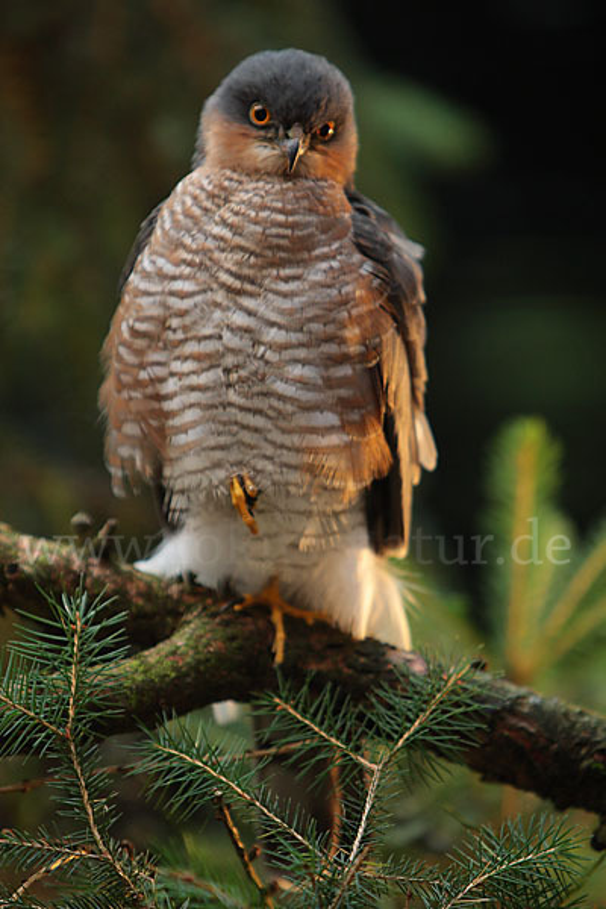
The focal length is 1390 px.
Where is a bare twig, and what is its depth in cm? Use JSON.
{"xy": [241, 849], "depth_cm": 40.6}
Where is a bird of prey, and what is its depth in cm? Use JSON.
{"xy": [273, 359], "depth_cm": 51.9}
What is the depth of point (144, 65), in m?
0.626
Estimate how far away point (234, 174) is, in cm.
54.5
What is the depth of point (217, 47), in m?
0.635
